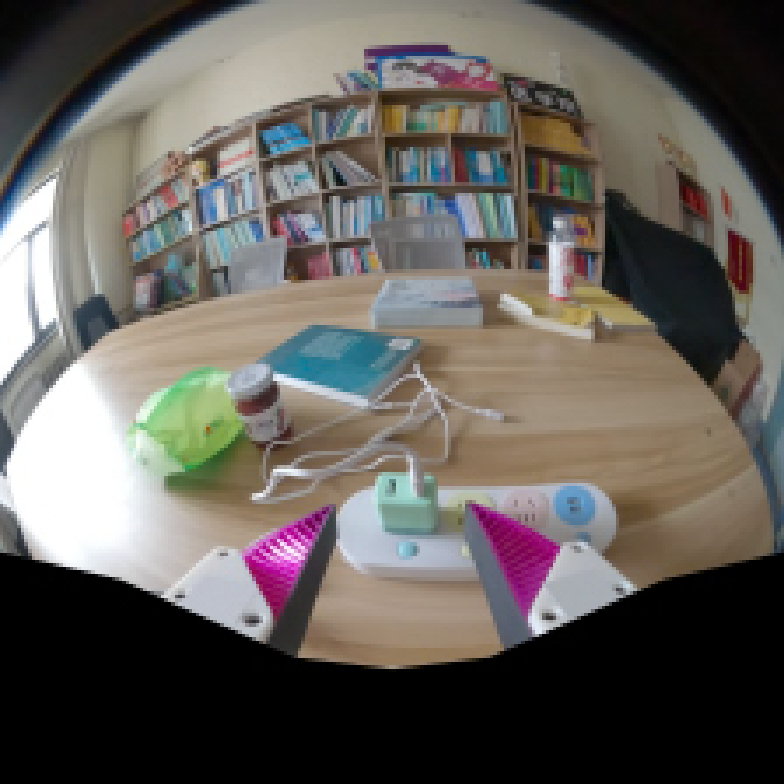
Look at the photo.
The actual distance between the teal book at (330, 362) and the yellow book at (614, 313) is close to sixty-four centimetres.
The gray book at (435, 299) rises five centimetres from the table.
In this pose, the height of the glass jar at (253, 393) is nine centimetres.
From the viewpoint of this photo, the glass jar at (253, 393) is twenty-nine centimetres away.
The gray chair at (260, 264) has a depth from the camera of one hundred seventy-four centimetres.
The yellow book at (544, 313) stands four centimetres high.
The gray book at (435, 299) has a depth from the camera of fifty-eight centimetres.
